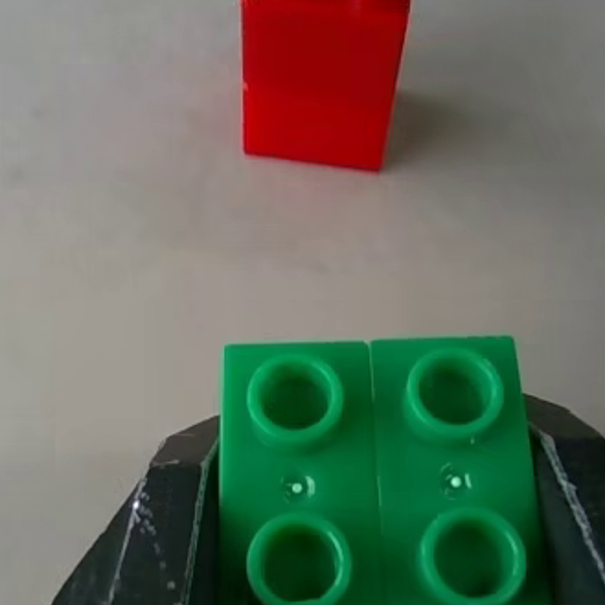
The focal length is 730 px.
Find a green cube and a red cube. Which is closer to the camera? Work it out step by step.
Green cube: at (383, 495), depth ≈ 7.6 cm
Red cube: at (326, 50), depth ≈ 13.9 cm
Depths: 7.6 < 13.9
Closer to the camera: green cube
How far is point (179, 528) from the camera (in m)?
0.070
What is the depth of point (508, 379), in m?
0.081
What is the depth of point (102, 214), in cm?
15.0
